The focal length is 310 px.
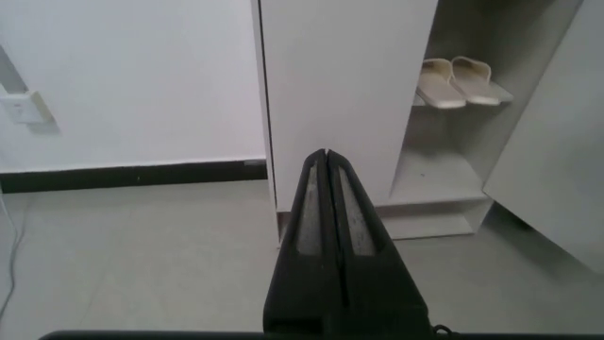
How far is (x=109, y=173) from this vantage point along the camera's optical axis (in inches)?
38.72

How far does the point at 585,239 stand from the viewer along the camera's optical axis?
61.4 cm

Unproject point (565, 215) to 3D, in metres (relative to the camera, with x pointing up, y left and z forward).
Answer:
(-0.086, -0.547, 0.634)

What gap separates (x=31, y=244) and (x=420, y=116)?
4.026ft

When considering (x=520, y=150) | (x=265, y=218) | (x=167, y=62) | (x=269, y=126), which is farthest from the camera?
(x=265, y=218)

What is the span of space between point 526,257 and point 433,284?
29.4 centimetres

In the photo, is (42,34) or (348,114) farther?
(42,34)

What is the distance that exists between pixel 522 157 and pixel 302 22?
564 mm

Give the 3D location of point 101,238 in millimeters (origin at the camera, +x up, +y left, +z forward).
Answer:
(-185, 574, 882)

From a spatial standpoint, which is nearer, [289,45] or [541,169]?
[289,45]

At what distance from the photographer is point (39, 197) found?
0.993 meters

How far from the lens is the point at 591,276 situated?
803 mm

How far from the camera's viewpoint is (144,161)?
97.9cm

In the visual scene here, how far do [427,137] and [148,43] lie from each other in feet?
2.721

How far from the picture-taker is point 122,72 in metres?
0.799

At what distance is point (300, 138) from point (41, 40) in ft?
2.223

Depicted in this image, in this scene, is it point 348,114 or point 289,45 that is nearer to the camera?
point 289,45

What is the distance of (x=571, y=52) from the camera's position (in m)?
0.549

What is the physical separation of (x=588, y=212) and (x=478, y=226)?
0.282 m

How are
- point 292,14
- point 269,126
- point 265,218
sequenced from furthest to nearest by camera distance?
point 265,218
point 269,126
point 292,14

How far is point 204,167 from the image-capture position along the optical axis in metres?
1.005

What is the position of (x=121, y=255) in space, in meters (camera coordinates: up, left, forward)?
(-0.223, 0.493, 0.842)

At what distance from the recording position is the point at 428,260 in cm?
84.0
